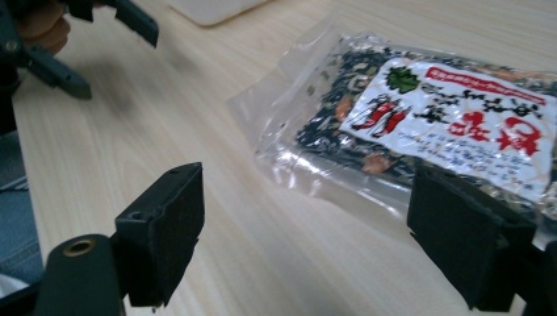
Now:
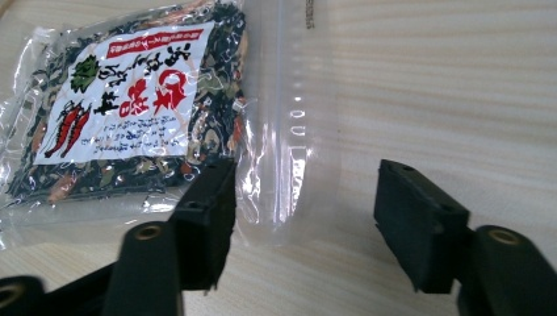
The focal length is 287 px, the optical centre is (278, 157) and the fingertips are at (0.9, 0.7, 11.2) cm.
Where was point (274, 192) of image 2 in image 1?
out of view
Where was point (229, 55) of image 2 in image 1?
out of view
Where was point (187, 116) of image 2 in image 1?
[544, 169]
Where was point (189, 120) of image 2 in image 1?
[548, 174]
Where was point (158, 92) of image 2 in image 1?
[502, 132]
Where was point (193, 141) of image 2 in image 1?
[549, 196]
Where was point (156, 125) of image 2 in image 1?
[504, 161]
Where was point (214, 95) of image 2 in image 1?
out of view
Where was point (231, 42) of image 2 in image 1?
out of view
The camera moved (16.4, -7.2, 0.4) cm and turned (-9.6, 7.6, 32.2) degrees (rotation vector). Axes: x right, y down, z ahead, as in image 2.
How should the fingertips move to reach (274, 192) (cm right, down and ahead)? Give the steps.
Same point in image 1: out of view, so can't triangulate
Depth ≈ 14.8 cm
Right of the camera = (x - centre x) · depth / focal length = (274 - 278) · 14.8 / 287 = -0.2 cm
Down from the camera = (y - centre y) · depth / focal length = (192 - 157) · 14.8 / 287 = 1.8 cm
From the fingertips = (right, down, depth) - fingertips = (-0.2, 1.8, 14.8) - (0.9, 0.7, 11.2) = (-1.1, 1.1, 3.6) cm
Between the fingers? no
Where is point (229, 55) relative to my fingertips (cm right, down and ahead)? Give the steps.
Same point in image 1: out of view, so can't triangulate
Depth ≈ 17.7 cm
Right of the camera = (x - centre x) · depth / focal length = (229 - 278) · 17.7 / 287 = -3.0 cm
Down from the camera = (y - centre y) · depth / focal length = (55 - 157) · 17.7 / 287 = -6.3 cm
From the fingertips = (right, down, depth) - fingertips = (-3.0, -6.3, 17.7) - (0.9, 0.7, 11.2) = (-3.9, -7.0, 6.5) cm
Between the fingers? no
